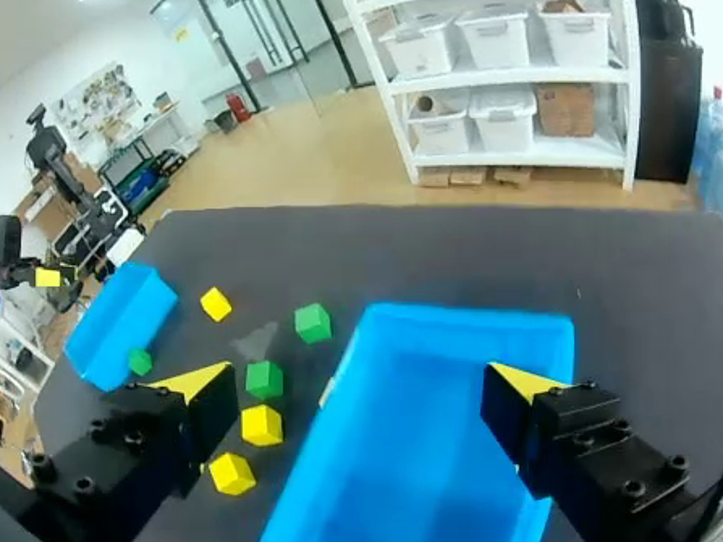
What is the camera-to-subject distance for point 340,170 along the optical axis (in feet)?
7.046

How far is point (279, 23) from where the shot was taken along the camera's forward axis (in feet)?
9.728

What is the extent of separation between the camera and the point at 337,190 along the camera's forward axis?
1.997 metres

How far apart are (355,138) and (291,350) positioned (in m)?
2.288

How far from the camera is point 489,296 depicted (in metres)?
0.336

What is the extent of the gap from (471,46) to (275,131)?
2543 mm

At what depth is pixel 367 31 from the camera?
3.956ft

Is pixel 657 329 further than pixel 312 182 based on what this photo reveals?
No

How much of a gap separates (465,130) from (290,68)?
2.969 m

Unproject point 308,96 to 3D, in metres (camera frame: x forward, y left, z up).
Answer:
(3.556, 0.632, 2.008)

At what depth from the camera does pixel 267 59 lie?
3.446 m

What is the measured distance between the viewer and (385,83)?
1359 millimetres

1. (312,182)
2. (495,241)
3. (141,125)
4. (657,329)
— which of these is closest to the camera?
(657,329)

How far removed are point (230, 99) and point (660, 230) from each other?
4.607 m

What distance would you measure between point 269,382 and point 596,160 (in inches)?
58.94

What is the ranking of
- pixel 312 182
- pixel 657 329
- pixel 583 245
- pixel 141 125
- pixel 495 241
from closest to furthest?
pixel 657 329 < pixel 583 245 < pixel 495 241 < pixel 312 182 < pixel 141 125

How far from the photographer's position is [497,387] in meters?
0.095

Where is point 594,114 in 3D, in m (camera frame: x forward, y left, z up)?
(1.238, -1.123, 0.741)

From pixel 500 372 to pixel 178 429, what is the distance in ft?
0.290

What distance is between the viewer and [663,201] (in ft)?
3.338

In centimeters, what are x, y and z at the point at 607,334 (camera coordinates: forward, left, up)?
(25.3, -22.6, -6.3)

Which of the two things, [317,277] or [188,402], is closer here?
[188,402]

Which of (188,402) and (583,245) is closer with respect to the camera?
(188,402)
